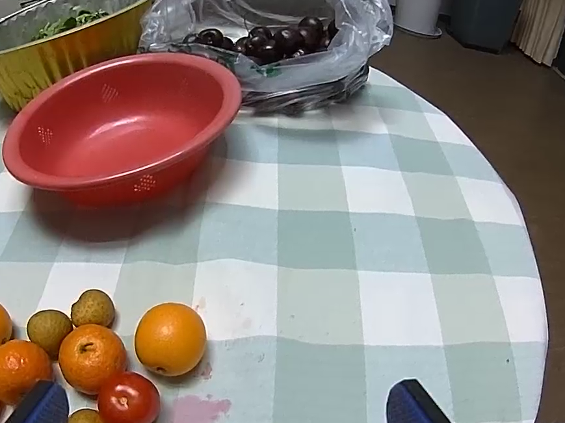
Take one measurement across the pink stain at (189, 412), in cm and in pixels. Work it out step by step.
True size ≈ 2.5 cm
Edge pixels: (173, 408), (218, 419)
Size in the image = √((218 − 173)² + (419 − 408)²) = 46 px
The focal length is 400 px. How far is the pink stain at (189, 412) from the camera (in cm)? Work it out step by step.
Distance = focal length × true size / size in the image = 400 × 2.5 / 46 = 21.7 cm
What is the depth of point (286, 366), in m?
0.214
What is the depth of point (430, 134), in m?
0.338
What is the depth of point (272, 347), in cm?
22.0
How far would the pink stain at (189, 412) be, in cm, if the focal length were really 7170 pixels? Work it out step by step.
Distance = focal length × true size / size in the image = 7170 × 2.5 / 46 = 389.7 cm
